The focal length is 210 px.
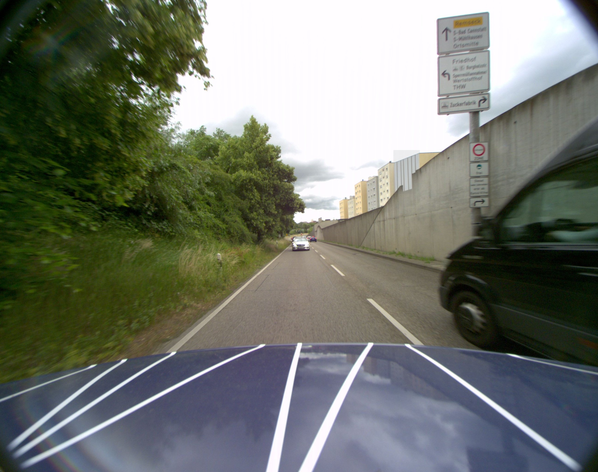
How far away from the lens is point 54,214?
276 centimetres

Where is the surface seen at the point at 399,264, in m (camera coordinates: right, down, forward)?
(5.07, 1.32, 10.71)

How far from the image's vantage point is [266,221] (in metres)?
18.8

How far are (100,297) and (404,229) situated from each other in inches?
508

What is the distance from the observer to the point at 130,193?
5271 mm

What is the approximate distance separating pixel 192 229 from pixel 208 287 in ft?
16.9

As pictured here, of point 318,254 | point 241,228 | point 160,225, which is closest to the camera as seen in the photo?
point 160,225

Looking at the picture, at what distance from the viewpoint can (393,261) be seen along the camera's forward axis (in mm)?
11548

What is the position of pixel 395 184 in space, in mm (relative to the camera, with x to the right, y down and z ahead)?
(33898, -19187, 74497)

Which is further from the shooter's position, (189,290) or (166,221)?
(166,221)

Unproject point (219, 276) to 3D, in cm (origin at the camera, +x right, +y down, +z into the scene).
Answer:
(-265, 126, 689)

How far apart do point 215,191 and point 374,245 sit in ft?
43.8

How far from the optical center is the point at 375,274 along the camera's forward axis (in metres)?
8.64

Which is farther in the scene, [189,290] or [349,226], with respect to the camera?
[349,226]

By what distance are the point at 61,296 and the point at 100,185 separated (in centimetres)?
190

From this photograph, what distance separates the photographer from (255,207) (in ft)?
62.1

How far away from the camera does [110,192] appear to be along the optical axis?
13.1ft

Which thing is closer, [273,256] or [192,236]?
[192,236]

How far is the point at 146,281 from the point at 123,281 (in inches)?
16.0

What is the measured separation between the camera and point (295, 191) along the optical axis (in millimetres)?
20416

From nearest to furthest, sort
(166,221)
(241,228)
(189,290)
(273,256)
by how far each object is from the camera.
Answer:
(189,290)
(166,221)
(241,228)
(273,256)

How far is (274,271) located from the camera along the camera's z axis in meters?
10.2

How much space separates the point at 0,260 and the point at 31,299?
2.05ft
